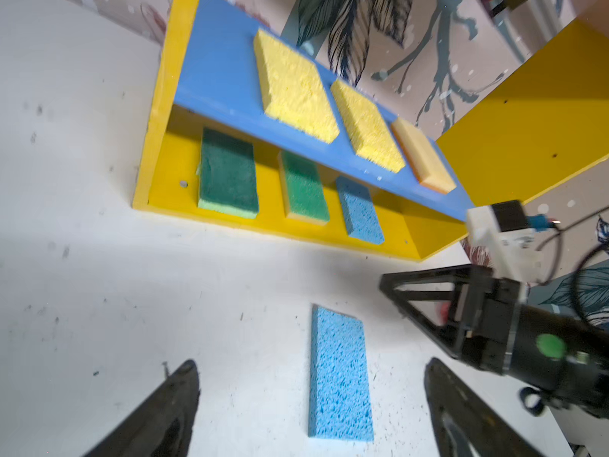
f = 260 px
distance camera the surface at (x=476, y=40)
57.1cm.
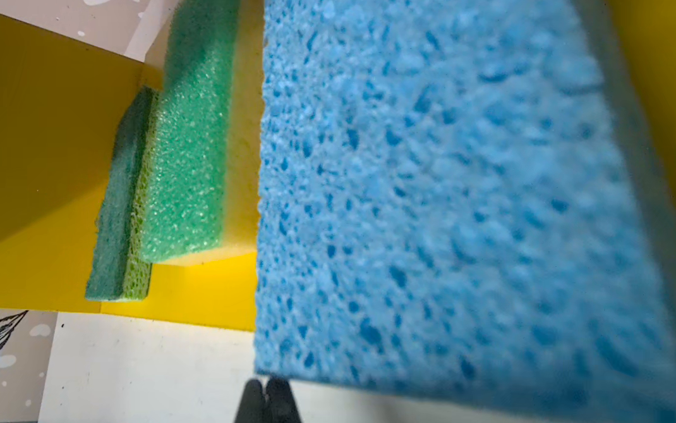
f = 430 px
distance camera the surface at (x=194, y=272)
17.4cm.
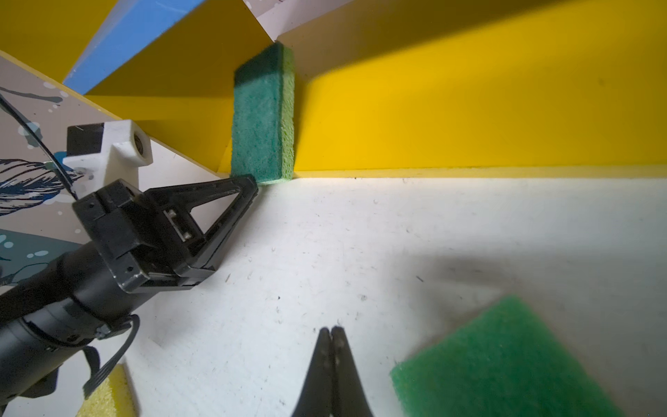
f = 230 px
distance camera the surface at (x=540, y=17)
14.3cm.
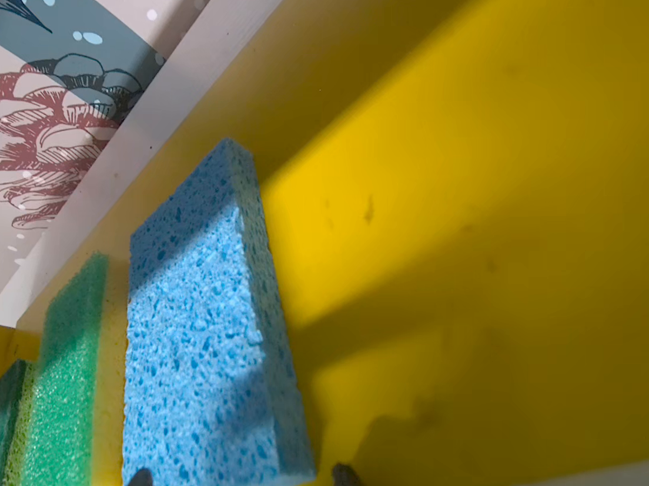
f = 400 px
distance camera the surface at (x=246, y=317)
11.3cm.
